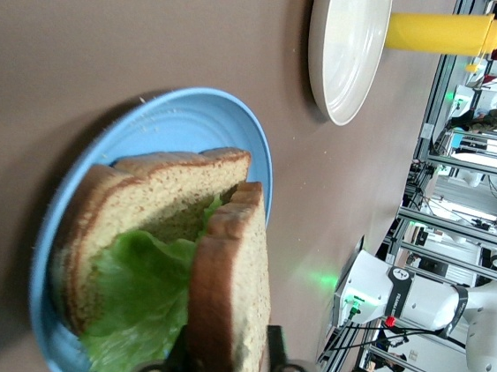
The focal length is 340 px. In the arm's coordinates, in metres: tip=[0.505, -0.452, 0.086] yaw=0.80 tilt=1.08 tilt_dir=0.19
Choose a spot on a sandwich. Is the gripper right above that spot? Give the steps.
Sandwich: pixel (159, 249)
Where the gripper would land: (147, 295)
Offset right in the picture ≈ 0.017 m
Offset up in the picture ≈ 0.022 m
Picture right, in the arm's axes = (cos(yaw), sin(yaw)) = (cos(0.80), sin(0.80)) = (0.697, 0.717)
Picture up, in the arm's axes = (-sin(yaw), cos(yaw)) = (-0.717, 0.697)
Move = offset right × picture right + offset up × picture up = 0.017 × (0.697, 0.717) + 0.022 × (-0.717, 0.697) = (-0.004, 0.028) m
Target = tip + move = (0.505, -0.452) + (-0.004, 0.028) = (0.501, -0.424) m
Distance to move = √((-0.004)² + 0.028²) = 0.028 m
Lined up (within 0.02 m)? 0.028 ≥ 0.02, so no
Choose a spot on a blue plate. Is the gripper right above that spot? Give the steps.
Blue plate: pixel (191, 119)
Where the gripper would land: (147, 295)
Offset right in the picture ≈ 0.085 m
Offset up in the picture ≈ 0.069 m
Picture right, in the arm's axes = (cos(yaw), sin(yaw)) = (cos(0.80), sin(0.80)) = (0.697, 0.717)
Picture up, in the arm's axes = (-sin(yaw), cos(yaw)) = (-0.717, 0.697)
Move = offset right × picture right + offset up × picture up = 0.085 × (0.697, 0.717) + 0.069 × (-0.717, 0.697) = (0.010, 0.109) m
Target = tip + move = (0.505, -0.452) + (0.010, 0.109) = (0.515, -0.343) m
Distance to move = √(0.010² + 0.109²) = 0.109 m
Lined up (within 0.02 m)? 0.109 ≥ 0.02, so no
